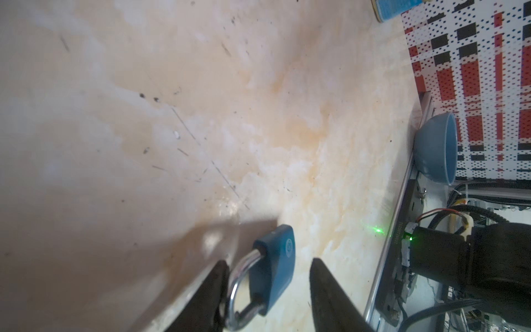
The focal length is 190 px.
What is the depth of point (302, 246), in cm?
15.1
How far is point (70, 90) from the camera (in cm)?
7.0
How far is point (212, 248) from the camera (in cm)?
10.4
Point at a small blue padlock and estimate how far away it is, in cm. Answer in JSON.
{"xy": [268, 263], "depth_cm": 10.2}
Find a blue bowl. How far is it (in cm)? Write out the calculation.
Location: (436, 137)
Opposite edges: (434, 181), (435, 116)
Size in the image = sqrt((435 - 434)^2 + (181 - 116)^2) = 65 px
True size ≈ 10.1 cm
Distance from the camera = focal length * true size / size in the image = 190 * 10.1 / 65 = 29.5 cm
